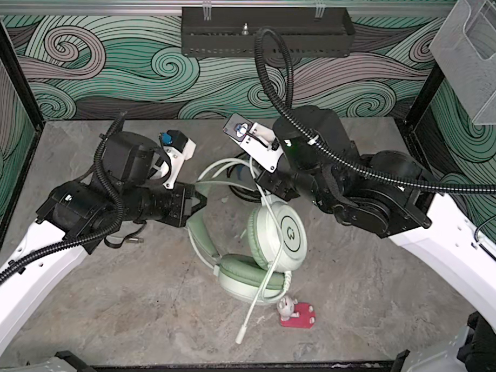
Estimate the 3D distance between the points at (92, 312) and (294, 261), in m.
0.528
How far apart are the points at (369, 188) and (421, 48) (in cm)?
89.1
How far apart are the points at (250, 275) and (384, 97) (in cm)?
92.4
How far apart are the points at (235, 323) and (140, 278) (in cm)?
23.7
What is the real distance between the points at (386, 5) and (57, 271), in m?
0.958
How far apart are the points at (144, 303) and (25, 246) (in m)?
0.487
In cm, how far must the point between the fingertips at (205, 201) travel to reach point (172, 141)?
13.7
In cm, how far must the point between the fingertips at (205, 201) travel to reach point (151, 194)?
14.1
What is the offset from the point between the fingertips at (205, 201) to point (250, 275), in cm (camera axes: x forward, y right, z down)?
-15.4, 6.5, 8.4
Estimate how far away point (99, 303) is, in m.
0.874
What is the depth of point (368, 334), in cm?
83.6
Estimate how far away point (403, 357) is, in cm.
66.7
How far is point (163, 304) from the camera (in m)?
0.875
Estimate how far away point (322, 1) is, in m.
0.978
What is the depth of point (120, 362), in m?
0.796
